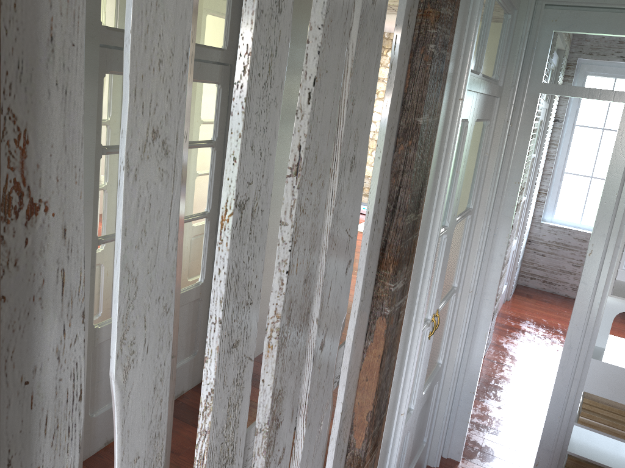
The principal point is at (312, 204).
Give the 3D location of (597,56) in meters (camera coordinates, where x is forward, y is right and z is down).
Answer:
(2.60, 1.37, -0.71)

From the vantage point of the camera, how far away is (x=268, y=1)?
735 mm

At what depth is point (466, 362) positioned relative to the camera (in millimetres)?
3038

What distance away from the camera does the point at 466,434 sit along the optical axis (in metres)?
3.15

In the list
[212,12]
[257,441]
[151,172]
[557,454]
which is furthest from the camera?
[212,12]

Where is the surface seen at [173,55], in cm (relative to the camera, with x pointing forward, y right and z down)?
(60, -15, -16)

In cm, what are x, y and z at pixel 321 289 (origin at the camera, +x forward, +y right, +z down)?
(113, 2, 18)

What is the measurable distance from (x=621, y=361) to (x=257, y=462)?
7.99 ft

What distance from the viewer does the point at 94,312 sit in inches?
150

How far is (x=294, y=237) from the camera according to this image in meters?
0.96

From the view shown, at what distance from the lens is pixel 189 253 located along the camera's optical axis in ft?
15.3

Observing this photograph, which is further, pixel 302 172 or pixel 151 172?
pixel 302 172

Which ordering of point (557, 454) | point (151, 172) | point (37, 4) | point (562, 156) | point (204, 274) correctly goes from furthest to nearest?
point (562, 156) > point (204, 274) > point (557, 454) > point (151, 172) > point (37, 4)

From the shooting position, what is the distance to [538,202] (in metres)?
6.29

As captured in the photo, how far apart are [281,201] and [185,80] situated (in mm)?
3256

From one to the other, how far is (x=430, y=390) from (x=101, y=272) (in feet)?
7.82

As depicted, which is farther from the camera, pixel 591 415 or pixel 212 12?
pixel 212 12

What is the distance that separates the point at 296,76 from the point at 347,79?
2.74 meters

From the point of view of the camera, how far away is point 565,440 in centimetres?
286

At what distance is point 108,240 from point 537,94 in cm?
223

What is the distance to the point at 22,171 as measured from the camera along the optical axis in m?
0.46

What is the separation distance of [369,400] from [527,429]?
255cm
